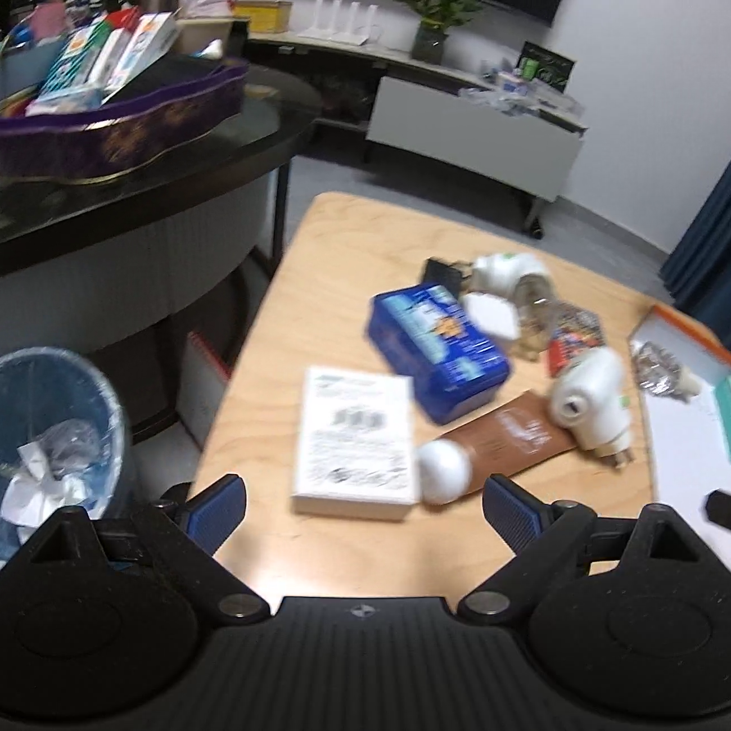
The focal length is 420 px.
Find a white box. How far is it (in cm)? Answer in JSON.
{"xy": [356, 435], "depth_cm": 20.7}
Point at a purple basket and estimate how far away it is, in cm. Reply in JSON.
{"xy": [103, 143], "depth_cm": 22.6}
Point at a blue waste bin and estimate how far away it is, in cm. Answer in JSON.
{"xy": [31, 389], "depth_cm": 34.2}
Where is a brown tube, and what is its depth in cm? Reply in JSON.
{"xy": [512, 437], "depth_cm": 22.8}
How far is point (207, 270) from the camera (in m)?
0.464
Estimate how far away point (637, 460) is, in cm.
27.3
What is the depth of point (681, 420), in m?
0.314
